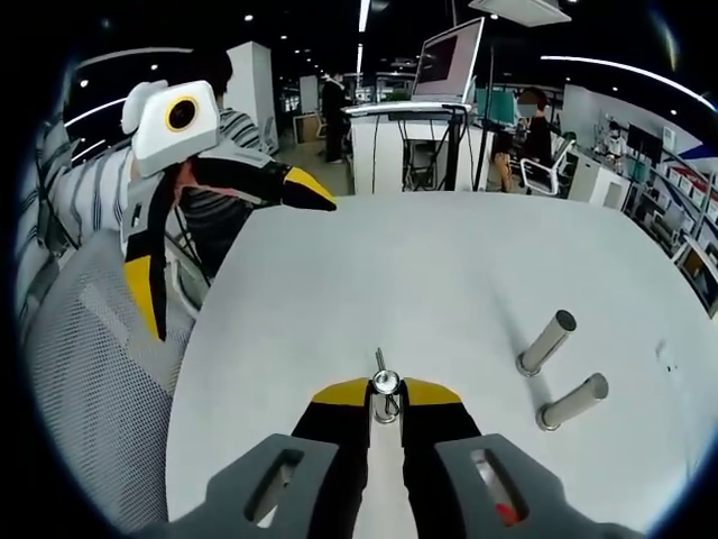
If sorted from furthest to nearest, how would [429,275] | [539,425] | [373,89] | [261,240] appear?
1. [373,89]
2. [261,240]
3. [429,275]
4. [539,425]

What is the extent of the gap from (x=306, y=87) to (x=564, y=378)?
5.416 metres

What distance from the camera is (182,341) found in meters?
0.189

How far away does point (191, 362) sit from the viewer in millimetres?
169

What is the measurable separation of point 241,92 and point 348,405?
421.3 cm

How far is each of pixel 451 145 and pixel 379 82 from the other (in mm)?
4530

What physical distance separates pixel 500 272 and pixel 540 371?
0.432 feet

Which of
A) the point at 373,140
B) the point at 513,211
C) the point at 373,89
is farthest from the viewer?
the point at 373,89

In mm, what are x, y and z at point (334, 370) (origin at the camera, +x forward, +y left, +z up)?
(176, 31, -75)

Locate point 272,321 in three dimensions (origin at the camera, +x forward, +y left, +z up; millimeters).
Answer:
(212, 98, -45)

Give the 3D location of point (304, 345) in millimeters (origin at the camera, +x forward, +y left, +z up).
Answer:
(193, 60, -61)

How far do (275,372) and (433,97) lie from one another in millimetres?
665

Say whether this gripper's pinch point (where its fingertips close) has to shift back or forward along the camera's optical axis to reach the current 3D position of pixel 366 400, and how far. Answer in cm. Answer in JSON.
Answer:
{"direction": "back", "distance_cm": 3.6}

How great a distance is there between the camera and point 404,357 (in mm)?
183

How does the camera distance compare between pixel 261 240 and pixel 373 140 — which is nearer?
pixel 261 240

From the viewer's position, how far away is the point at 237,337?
7.71 inches

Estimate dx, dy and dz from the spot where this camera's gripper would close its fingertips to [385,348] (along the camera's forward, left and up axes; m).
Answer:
(0.065, -0.005, 0.001)

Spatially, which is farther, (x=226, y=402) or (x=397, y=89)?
(x=397, y=89)

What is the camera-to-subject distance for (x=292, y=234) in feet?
1.086

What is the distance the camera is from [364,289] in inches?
9.56

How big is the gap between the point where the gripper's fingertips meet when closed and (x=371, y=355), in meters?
0.061

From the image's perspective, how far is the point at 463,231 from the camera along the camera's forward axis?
0.326 m

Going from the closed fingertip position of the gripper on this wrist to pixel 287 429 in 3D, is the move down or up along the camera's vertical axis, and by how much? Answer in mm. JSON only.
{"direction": "down", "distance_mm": 49}

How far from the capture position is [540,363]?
0.149m

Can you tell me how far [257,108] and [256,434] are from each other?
13.953 ft

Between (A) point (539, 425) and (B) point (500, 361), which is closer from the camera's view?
(A) point (539, 425)

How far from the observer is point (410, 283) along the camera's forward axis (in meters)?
0.248
